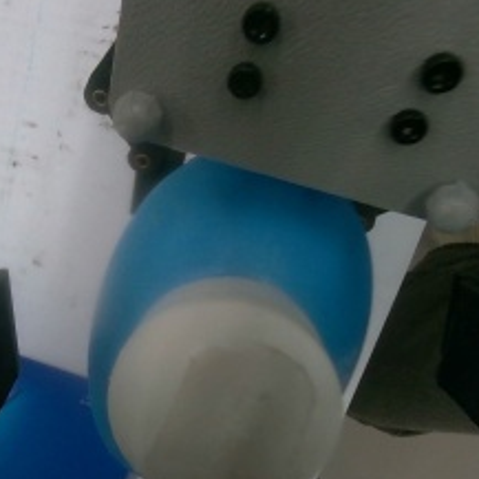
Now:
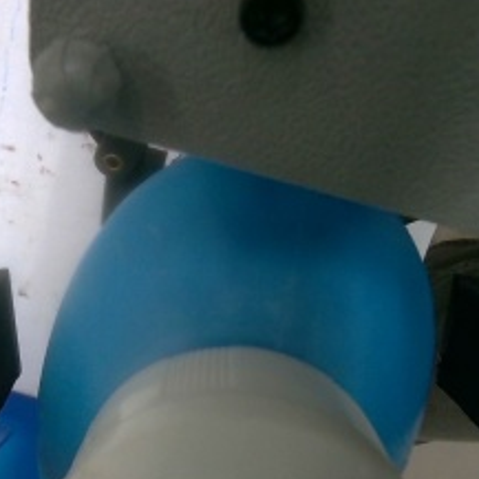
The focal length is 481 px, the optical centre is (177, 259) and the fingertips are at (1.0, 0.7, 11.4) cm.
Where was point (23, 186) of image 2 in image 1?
[42, 161]
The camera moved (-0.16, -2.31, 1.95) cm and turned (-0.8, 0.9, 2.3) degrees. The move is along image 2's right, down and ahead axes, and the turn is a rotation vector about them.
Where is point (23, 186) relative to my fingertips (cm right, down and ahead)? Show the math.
Same point in image 1: (42, 161)
Lens distortion: small
Without the rotation = (42, 161) rotated by (0.8, -0.9, -2.3) degrees = (29, 159)
Disparity in y = 159 - 186 = -27 px
Pixels from centre = 159 - 259 = -100 px
Depth = (focal length * move down - pixels from centre * move ahead) / disparity = (481 * (-2.31) - (-100) * 1.95) / (-27) = (-1111.11 - (-195)) / (-27) = -916.11 / (-27) = 33.9 cm
Right of the camera = (x - centre x) * depth / focal length = (23 - 177) * 33.9 / 481 = -10.9 cm
Down from the camera = (y - centre y) * depth / focal length = (186 - 259) * 33.9 / 481 = -5.1 cm
From the fingertips = (right, down, depth) - fingertips = (-10.9, -5.1, 33.9) - (1.0, 0.7, 11.4) = (-11.9, -5.8, 22.5) cm
Would the fingertips close on that exact spot? no
